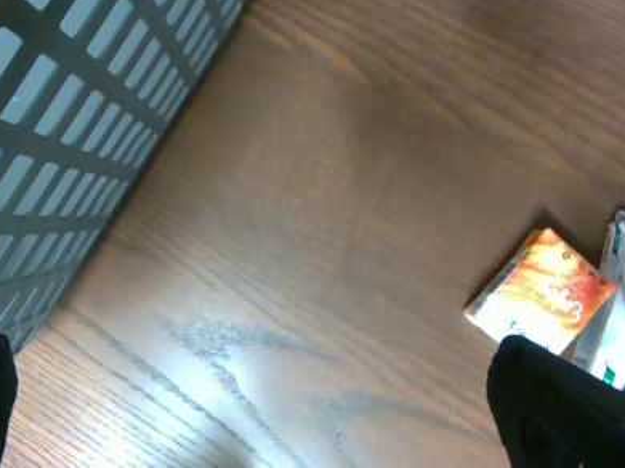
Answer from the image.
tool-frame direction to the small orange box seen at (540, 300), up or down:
down
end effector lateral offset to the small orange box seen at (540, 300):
7 inches to the right
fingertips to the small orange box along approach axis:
7 inches
